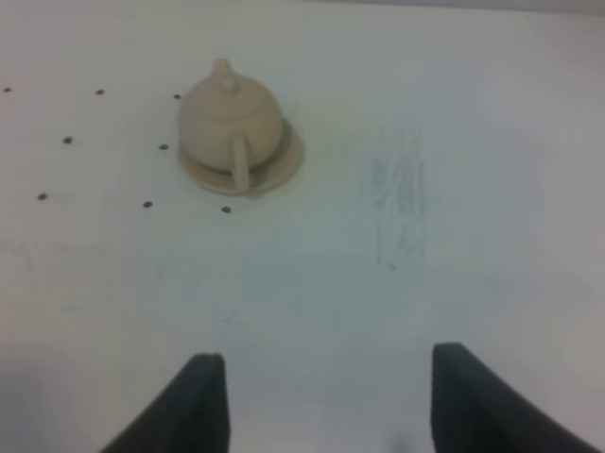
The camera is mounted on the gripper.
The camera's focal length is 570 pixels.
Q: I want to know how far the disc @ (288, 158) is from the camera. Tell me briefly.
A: The camera is separated from the disc @ (288, 158) by 0.494 meters.
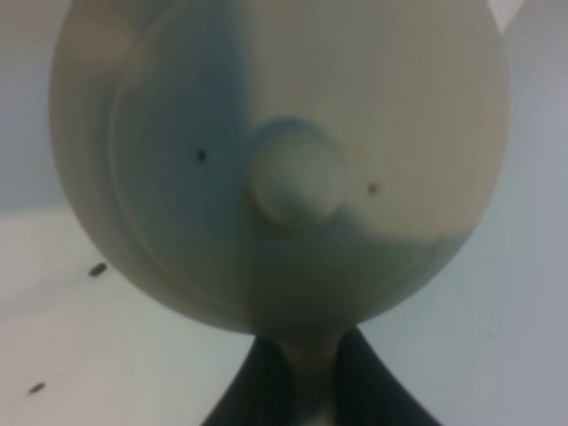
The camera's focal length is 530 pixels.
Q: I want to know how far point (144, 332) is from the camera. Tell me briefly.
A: The camera is separated from point (144, 332) by 0.269 meters.
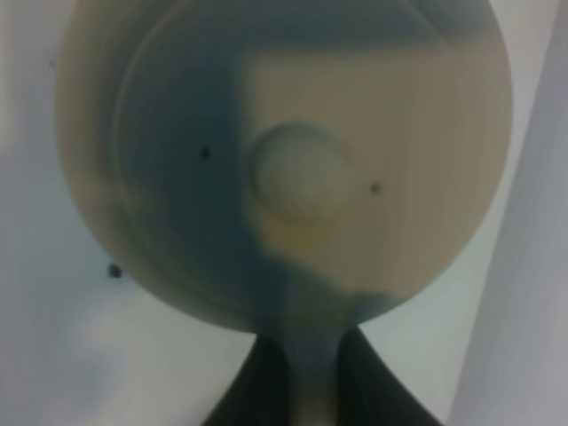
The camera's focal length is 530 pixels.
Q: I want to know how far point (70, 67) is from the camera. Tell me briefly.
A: The camera is separated from point (70, 67) by 0.167 meters.
